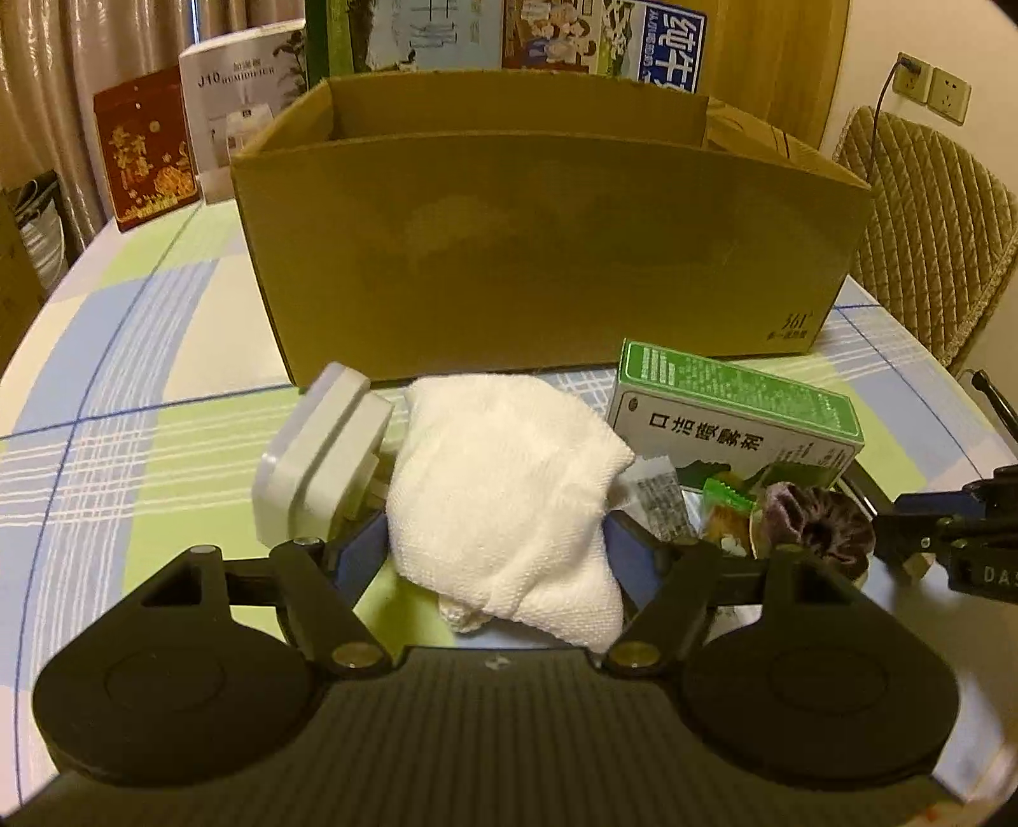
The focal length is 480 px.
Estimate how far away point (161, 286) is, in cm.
31.6
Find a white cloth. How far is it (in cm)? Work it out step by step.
Location: (503, 475)
Edge pixels: (391, 483), (601, 520)
Apparent size = √((601 - 391)² + (520 - 483)²) = 213 px
True size ≈ 7.1 cm
Depth = focal length × true size / apparent size = 480 × 7.1 / 213 = 16.0 cm
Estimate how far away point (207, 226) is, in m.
0.391
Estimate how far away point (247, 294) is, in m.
0.307
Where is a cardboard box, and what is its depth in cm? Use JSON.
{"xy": [432, 222], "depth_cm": 18.3}
